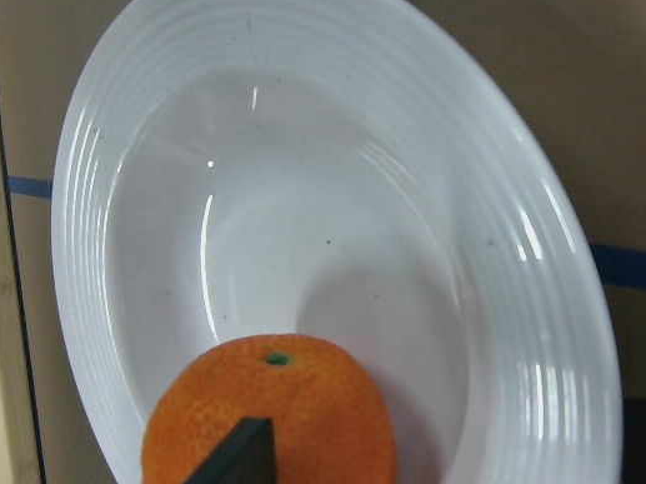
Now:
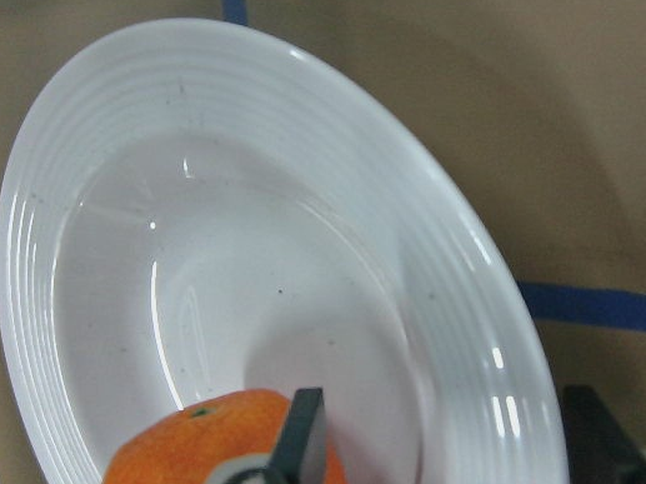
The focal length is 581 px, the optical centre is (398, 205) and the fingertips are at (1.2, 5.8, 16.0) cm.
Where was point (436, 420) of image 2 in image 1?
[482, 372]
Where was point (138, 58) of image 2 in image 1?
out of view
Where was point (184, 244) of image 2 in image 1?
[237, 188]
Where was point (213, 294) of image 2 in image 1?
[261, 241]
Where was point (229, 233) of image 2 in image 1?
[282, 179]
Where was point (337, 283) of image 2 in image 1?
[389, 235]
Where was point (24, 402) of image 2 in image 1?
[70, 334]
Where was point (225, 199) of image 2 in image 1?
[282, 143]
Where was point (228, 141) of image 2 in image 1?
[291, 81]
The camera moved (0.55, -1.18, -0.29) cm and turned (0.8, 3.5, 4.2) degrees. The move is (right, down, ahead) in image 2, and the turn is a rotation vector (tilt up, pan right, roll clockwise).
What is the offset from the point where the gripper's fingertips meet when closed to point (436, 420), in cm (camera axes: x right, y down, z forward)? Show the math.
Same point in image 1: (482, 372)
Lens distortion: small
Without the rotation = (482, 372) rotated by (-0.8, -3.5, -4.2) degrees = (459, 374)
Disparity in y = 374 - 420 = -46 px
Pixels from centre = 374 - 205 = 169 px
Depth = (focal length * move down - pixels from centre * move ahead) / disparity = (581 * (-1.18) - 169 * (-0.29)) / (-46) = (-685.58 - (-49.01)) / (-46) = -636.57 / (-46) = 13.8 cm
Right of the camera = (x - centre x) * depth / focal length = (436 - 398) * 13.8 / 581 = 0.9 cm
Down from the camera = (y - centre y) * depth / focal length = (420 - 205) * 13.8 / 581 = 5.1 cm
From the fingertips = (right, down, depth) - fingertips = (0.9, 5.1, 13.8) - (1.2, 5.8, 16.0) = (-0.3, -0.7, -2.2) cm
Between the fingers? yes
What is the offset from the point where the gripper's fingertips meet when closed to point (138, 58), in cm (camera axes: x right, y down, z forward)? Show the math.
Same point in image 1: out of view, so can't triangulate
Depth ~ 16.3 cm
Right of the camera = (x - centre x) * depth / focal length = (138 - 398) * 16.3 / 581 = -7.3 cm
Down from the camera = (y - centre y) * depth / focal length = (58 - 205) * 16.3 / 581 = -4.1 cm
From the fingertips = (right, down, depth) - fingertips = (-7.3, -4.1, 16.3) - (1.2, 5.8, 16.0) = (-8.5, -9.9, 0.3) cm
Between the fingers? no
